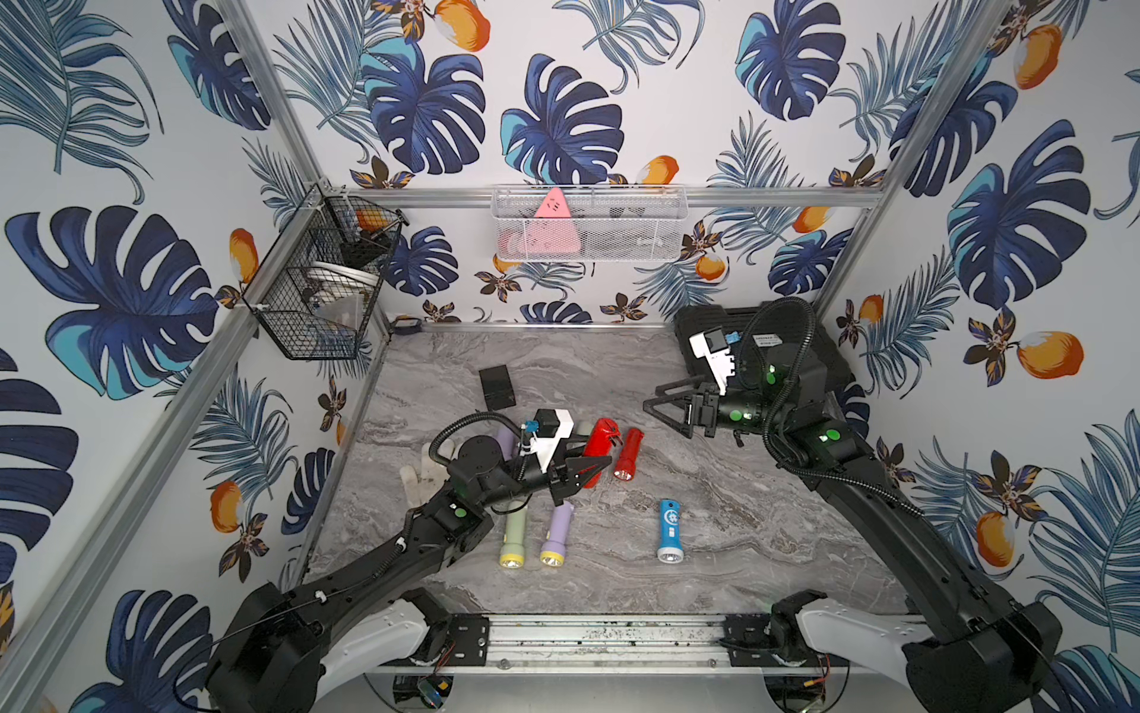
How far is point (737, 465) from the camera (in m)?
0.979
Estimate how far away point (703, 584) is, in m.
0.824
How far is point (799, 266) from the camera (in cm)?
112.6
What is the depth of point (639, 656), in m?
0.750
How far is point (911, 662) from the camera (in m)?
0.448
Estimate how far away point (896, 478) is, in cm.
92.9
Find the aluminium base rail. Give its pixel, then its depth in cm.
(516, 643), 76.9 cm
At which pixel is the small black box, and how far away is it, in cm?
(496, 382), 107.4 cm
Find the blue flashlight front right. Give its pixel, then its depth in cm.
(670, 551), 82.0 cm
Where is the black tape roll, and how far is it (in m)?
(405, 324), 1.240 m
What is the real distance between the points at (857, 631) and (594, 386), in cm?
70.4
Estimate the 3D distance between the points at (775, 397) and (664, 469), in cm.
45.9
